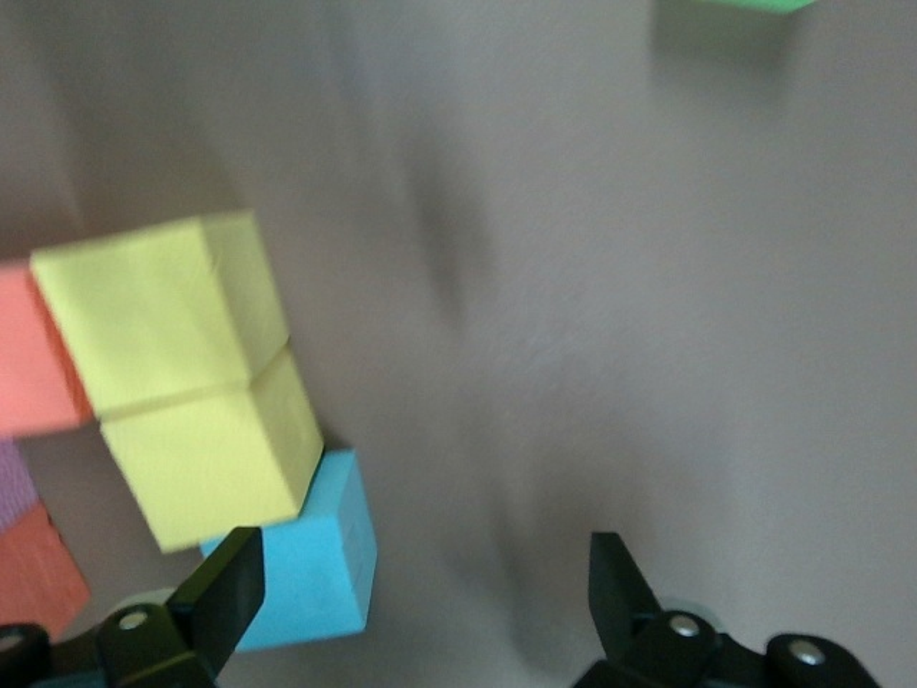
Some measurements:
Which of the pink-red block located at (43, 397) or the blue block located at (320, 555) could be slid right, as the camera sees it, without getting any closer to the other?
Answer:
The blue block.
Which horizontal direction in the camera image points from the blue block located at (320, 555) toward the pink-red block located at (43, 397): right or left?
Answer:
Left.
